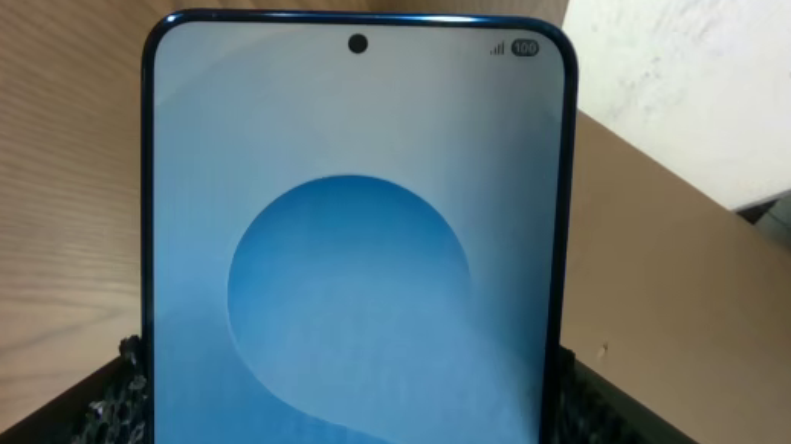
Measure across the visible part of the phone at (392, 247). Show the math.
Real size ≈ 7.8 cm
Endpoints: (142, 247), (564, 247)
Size in pixels = 564 - 142 = 422 px
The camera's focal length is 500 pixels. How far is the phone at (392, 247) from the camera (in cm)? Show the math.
Depth = focal length * real size / size in pixels = 500 * 7.8 / 422 = 9.2 cm
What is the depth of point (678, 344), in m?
0.754
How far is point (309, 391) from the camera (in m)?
0.092
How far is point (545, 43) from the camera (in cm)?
8.8
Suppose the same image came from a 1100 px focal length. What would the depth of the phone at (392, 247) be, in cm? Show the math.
Depth = focal length * real size / size in pixels = 1100 * 7.8 / 422 = 20.3 cm
